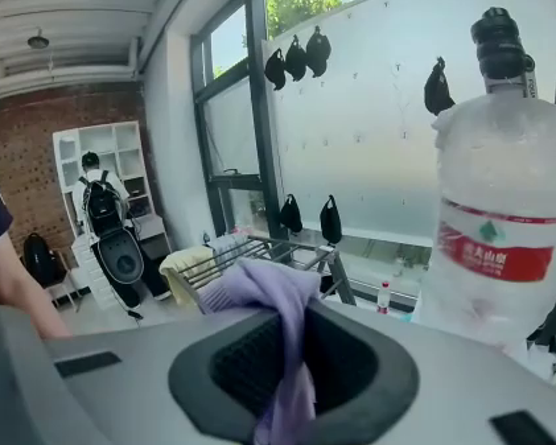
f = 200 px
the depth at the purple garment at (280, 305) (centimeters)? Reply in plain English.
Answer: Seen from the camera, the purple garment at (280, 305) lies at a depth of 9.8cm.
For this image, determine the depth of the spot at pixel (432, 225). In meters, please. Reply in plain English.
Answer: The estimated depth of the spot at pixel (432, 225) from the camera is 0.761m.
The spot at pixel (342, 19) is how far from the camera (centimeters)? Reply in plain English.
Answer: The spot at pixel (342, 19) sits 67.1cm from the camera.
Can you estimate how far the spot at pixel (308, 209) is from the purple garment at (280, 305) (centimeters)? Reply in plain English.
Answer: As the crow flies, the purple garment at (280, 305) to the spot at pixel (308, 209) is 119.6cm.
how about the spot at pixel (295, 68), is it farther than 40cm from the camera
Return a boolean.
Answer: true
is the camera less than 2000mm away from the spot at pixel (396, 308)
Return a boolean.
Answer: true
